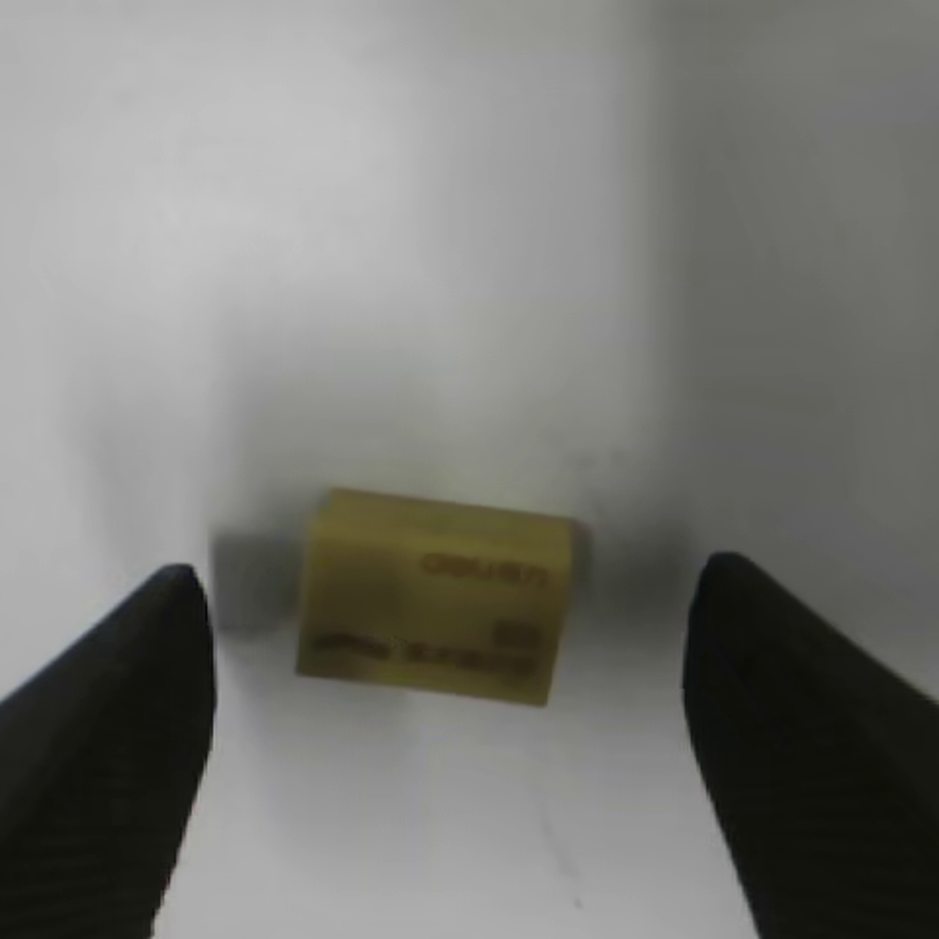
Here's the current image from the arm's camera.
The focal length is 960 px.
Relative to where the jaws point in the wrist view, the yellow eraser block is 0.011 m up.
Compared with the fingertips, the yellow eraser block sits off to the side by 0.003 m to the left.
